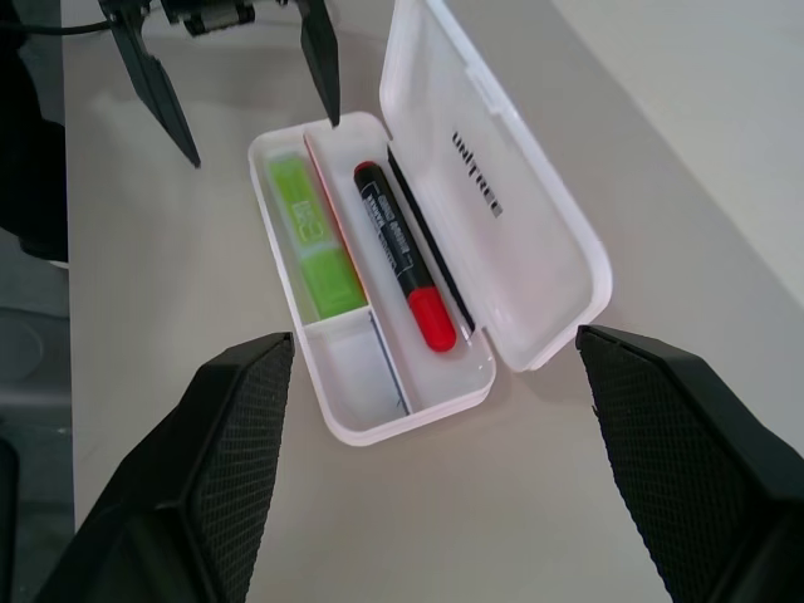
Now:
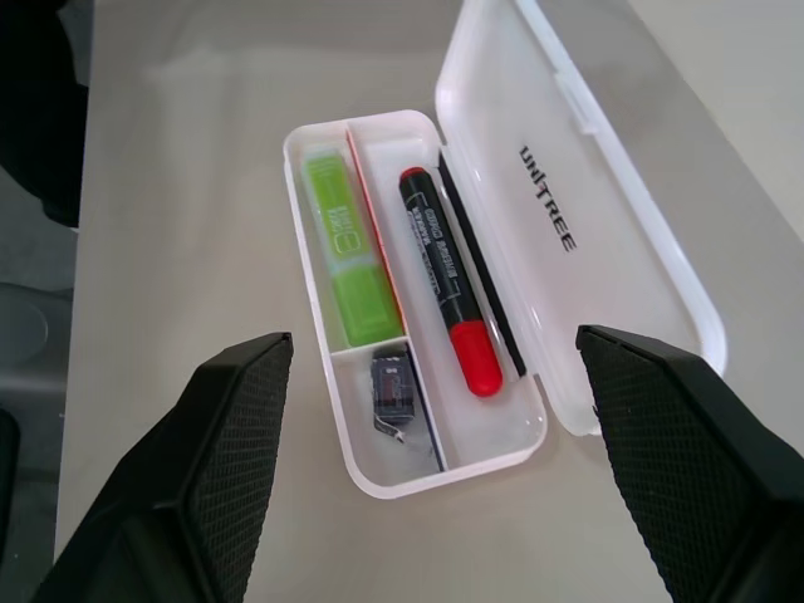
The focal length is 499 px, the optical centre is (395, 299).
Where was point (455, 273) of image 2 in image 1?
[408, 248]
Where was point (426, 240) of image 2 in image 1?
[381, 223]
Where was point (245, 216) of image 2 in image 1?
[219, 217]
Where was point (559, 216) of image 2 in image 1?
[487, 188]
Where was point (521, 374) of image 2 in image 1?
[473, 330]
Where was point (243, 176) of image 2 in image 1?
[214, 183]
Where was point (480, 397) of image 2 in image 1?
[437, 352]
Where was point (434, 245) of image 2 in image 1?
[387, 226]
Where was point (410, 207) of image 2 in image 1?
[365, 196]
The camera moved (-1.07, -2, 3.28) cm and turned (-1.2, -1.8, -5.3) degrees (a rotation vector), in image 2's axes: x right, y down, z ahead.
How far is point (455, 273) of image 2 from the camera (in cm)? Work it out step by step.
In image 1: (408, 248)
Lens distortion: small
Without the rotation = (408, 248) rotated by (1.2, 1.8, 5.3) degrees = (429, 239)
Parallax in y = 239 - 273 = -34 px
Pixels from centre = 239 - 299 = -60 px
Depth = (focal length × move down - pixels from centre × move ahead) / parallax = (499 × (-2) - (-60) × 3.28) / (-34) = (-998 - (-196.8)) / (-34) = -801.2 / (-34) = 23.6 cm
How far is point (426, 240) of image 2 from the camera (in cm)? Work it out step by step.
In image 1: (381, 223)
Lens distortion: small
Without the rotation = (381, 223) rotated by (1.2, 1.8, 5.3) degrees = (404, 212)
Parallax in y = 212 - 240 = -28 px
Pixels from centre = 212 - 299 = -87 px
Depth = (focal length × move down - pixels from centre × move ahead) / parallax = (499 × (-2) - (-87) × 3.28) / (-28) = (-998 - (-285.36)) / (-28) = -712.64 / (-28) = 25.5 cm
